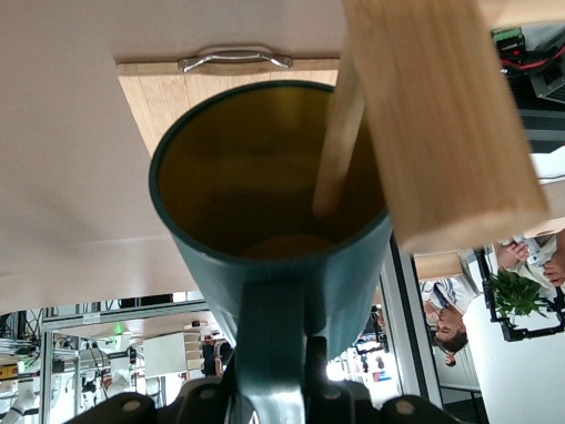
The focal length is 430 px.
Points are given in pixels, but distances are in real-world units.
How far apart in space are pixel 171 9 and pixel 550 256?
1.65 m

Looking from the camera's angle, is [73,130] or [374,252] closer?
[374,252]

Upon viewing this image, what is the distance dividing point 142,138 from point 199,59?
0.18 meters

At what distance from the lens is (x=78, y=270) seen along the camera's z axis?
1.19m

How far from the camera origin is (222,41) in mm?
430

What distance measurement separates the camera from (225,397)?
0.12 meters

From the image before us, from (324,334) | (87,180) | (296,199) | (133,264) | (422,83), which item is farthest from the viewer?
(133,264)

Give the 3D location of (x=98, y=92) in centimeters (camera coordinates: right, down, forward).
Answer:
(-20.1, -13.1, 48.2)

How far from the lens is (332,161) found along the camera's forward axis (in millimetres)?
132

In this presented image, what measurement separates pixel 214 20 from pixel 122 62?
0.11 meters

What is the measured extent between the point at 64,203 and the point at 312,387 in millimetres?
744

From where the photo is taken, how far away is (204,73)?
45.1cm

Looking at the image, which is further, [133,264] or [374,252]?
[133,264]

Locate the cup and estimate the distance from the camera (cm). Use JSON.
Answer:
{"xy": [272, 243], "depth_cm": 21.6}

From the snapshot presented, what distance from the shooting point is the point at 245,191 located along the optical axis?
0.19 meters

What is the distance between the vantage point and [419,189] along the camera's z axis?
0.07m

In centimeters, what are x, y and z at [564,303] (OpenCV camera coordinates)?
(103.4, 33.6, 150.7)

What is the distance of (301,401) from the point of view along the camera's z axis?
115 mm
